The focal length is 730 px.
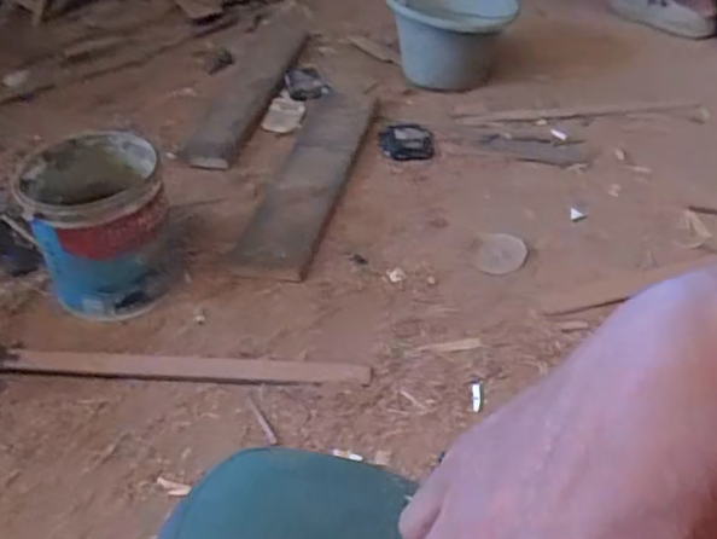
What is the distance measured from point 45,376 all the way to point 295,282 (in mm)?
355

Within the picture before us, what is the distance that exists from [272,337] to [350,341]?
0.105 m

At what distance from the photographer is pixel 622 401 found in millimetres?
190

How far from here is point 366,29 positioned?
188.7 centimetres

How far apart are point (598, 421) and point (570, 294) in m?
0.865

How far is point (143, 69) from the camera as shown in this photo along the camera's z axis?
1636 millimetres

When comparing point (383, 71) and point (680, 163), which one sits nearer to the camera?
point (680, 163)

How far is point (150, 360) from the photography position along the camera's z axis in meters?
0.946

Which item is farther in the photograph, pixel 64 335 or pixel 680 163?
pixel 680 163

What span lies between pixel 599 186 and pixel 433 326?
1.593ft

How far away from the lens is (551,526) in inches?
7.01

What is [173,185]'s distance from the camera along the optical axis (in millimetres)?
1273

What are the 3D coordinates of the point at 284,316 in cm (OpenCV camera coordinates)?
(-10.2, 6.4, 99.9)

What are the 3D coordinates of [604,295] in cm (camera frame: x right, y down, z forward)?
(34.3, 3.6, 101.6)

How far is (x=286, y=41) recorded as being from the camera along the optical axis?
169.3 centimetres

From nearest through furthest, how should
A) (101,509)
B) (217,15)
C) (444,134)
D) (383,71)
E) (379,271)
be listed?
(101,509) → (379,271) → (444,134) → (383,71) → (217,15)

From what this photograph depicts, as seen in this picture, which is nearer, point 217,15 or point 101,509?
point 101,509

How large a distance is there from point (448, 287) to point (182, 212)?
48.0 centimetres

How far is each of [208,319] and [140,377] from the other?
0.125m

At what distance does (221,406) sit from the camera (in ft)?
2.945

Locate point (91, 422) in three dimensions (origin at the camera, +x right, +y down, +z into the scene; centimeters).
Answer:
(-32.6, 18.6, 88.6)

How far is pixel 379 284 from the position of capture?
1.058 meters

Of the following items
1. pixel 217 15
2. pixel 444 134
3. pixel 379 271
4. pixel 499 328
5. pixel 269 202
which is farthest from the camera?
pixel 217 15
